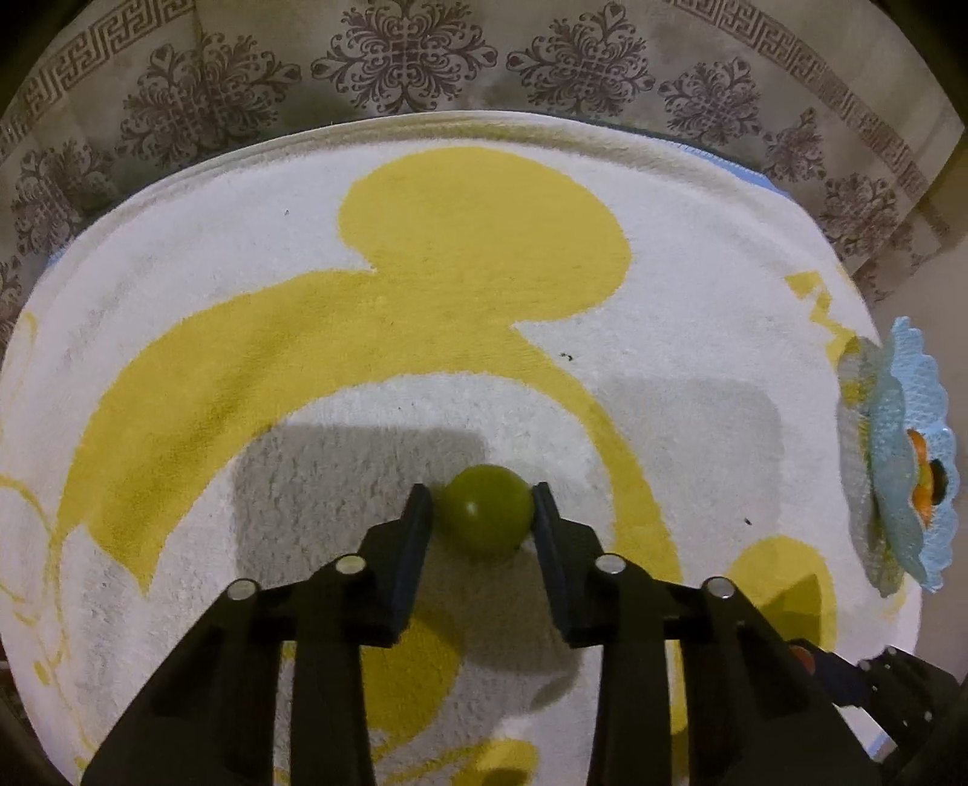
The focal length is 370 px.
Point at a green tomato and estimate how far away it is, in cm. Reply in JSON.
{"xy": [485, 508], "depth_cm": 10.6}
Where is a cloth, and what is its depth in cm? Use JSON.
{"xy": [368, 309], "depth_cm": 14.4}
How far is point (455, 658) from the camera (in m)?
0.107
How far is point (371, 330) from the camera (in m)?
0.142
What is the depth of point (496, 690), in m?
0.104
